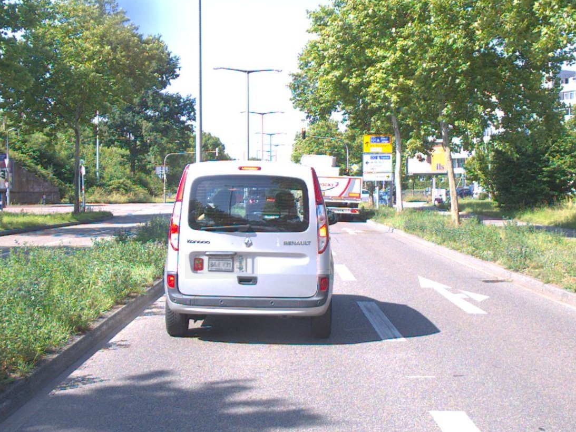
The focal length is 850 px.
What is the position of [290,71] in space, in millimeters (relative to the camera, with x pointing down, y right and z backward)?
(-9479, 137, -58560)

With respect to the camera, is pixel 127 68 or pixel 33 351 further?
pixel 127 68

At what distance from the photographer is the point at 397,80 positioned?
41.6 meters

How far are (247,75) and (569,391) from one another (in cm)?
5997

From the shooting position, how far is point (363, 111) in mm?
57266

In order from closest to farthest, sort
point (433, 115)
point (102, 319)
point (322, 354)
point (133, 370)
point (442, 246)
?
point (133, 370) → point (322, 354) → point (102, 319) → point (442, 246) → point (433, 115)

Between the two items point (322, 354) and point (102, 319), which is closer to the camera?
point (322, 354)

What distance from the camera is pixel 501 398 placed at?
21.5ft

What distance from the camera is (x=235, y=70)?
65120mm

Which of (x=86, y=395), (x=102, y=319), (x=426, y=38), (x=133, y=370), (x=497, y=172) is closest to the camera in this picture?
(x=86, y=395)

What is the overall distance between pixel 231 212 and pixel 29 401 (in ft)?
14.2

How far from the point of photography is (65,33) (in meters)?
46.3

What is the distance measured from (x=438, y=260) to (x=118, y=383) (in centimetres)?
1364

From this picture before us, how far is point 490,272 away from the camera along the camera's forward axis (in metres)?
16.7

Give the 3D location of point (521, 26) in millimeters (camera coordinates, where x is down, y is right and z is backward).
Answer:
(-4056, 5221, -18987)

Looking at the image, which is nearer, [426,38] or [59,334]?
[59,334]

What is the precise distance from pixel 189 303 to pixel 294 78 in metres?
51.7

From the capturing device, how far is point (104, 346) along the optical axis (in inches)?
320

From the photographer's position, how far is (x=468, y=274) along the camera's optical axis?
16.2 meters

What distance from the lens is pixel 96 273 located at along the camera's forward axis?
1049 centimetres

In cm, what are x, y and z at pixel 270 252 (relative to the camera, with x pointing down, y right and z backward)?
(32, -17, -805)

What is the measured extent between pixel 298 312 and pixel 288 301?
16 centimetres

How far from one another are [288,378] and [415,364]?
4.22ft
